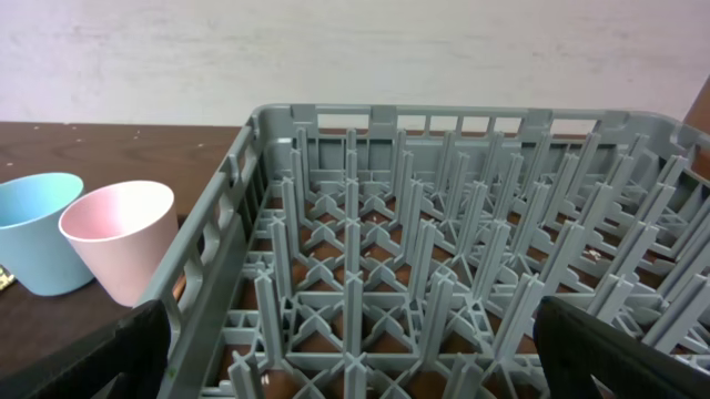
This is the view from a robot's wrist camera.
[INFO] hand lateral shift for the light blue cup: 24 cm left
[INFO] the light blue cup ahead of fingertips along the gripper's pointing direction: 15 cm
